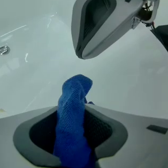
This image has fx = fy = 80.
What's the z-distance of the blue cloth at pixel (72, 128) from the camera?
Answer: Roughly 0.070 meters.
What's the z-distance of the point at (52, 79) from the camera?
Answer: Roughly 0.390 meters.
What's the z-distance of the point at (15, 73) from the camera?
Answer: Roughly 0.296 meters.
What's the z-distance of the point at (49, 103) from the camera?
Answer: Roughly 0.344 meters.
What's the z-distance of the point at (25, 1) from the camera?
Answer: Roughly 0.226 meters.
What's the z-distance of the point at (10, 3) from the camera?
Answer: Roughly 0.166 meters.
